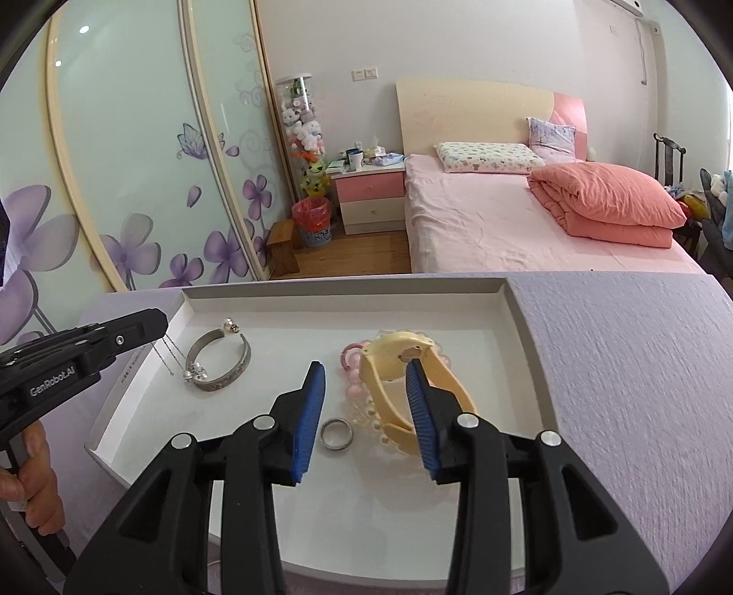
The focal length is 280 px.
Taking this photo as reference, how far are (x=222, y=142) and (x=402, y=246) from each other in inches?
47.69

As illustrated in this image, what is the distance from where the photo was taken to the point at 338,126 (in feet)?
5.734

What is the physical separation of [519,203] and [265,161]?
1522mm

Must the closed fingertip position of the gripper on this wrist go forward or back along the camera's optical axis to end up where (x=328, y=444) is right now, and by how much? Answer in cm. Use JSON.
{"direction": "forward", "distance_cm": 3.0}

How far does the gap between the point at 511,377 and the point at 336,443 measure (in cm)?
12.5

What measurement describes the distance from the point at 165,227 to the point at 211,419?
40.32 inches

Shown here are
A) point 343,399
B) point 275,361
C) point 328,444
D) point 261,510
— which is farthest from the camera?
point 275,361

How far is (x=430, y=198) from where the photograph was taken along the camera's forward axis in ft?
3.957

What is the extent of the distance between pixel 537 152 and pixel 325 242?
5.194 feet

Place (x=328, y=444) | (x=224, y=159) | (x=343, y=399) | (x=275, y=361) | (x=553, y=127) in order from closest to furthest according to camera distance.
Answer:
(x=328, y=444) < (x=343, y=399) < (x=275, y=361) < (x=224, y=159) < (x=553, y=127)

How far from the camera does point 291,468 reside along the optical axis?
0.063 metres

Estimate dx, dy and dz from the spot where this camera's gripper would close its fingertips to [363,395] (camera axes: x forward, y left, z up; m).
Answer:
(0.043, 0.003, -0.026)

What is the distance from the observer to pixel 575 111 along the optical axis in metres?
1.325

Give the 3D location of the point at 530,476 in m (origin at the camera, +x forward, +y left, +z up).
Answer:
(0.058, -0.047, -0.051)

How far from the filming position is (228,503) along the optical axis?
1.77 inches

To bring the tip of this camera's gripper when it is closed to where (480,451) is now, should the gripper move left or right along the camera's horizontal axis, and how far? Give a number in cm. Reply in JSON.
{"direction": "right", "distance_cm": 2.9}

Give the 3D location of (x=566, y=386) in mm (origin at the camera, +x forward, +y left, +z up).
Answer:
(159, -146, -65)

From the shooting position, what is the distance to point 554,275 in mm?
254

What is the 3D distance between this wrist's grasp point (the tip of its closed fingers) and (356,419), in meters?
0.058

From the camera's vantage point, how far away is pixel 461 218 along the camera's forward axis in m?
1.015

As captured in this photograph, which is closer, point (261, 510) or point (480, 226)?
point (261, 510)

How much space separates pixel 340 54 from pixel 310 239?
1.357m

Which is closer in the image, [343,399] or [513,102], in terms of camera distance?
[343,399]

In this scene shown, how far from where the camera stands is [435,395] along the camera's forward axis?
0.092 metres

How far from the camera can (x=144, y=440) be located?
6.28 inches

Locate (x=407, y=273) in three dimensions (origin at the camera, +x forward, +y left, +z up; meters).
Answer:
(1.512, -0.226, 0.130)

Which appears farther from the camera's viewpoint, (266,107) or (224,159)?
(266,107)
